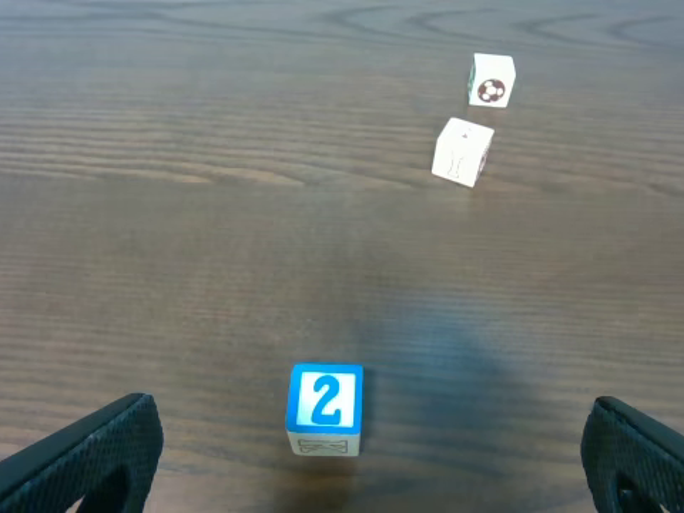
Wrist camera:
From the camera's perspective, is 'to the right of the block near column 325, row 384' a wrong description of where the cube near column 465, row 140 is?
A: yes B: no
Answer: B
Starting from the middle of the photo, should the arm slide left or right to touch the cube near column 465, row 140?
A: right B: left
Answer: A
